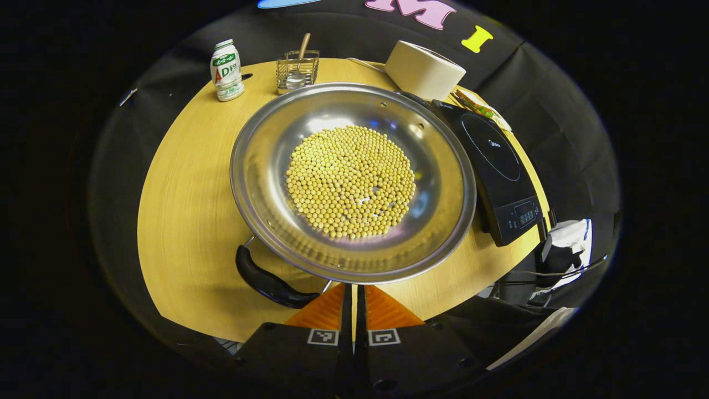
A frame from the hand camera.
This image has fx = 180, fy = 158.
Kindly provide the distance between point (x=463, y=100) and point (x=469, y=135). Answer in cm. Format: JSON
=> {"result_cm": 31.1}
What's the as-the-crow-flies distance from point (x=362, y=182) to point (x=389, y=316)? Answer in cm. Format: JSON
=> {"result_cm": 16.7}
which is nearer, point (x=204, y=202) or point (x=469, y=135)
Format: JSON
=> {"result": "point (x=204, y=202)"}
